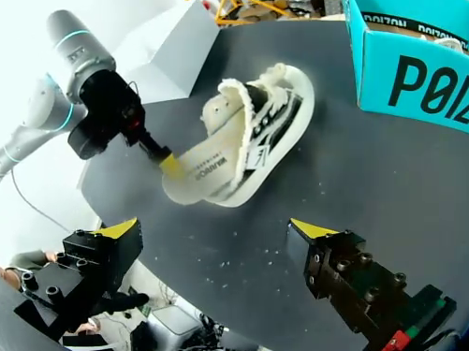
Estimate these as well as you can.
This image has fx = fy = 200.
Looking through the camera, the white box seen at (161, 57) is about 15 inches away.
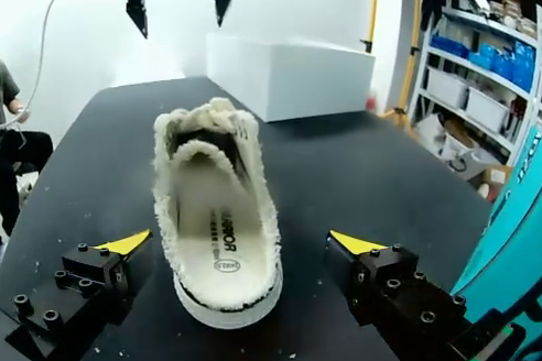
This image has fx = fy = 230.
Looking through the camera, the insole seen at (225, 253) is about 6 inches away.
